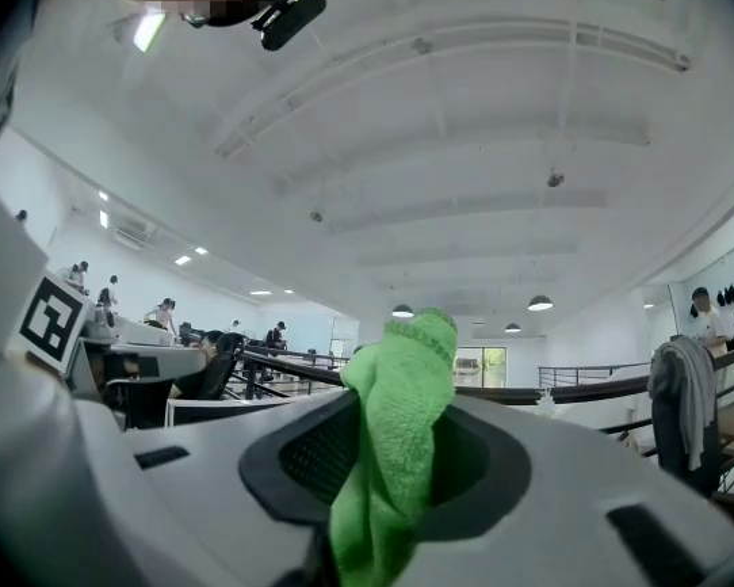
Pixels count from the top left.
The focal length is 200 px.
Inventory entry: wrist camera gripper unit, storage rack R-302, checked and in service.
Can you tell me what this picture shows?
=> A gripper's view of a bright white indoor space shows a cloth held up in front, with people at workstations on the left and railings in the background.
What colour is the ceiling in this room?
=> The ceiling is white.
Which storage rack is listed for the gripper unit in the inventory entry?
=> The gripper unit is listed under storage rack R-302.
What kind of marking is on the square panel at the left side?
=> It has a black and white blocky square code pattern.
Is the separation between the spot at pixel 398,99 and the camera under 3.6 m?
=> Yes
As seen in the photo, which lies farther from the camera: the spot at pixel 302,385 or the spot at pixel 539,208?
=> The spot at pixel 302,385
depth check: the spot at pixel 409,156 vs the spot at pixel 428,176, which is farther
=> The spot at pixel 428,176
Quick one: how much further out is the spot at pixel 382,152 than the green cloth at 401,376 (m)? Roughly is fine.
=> 2.3 m
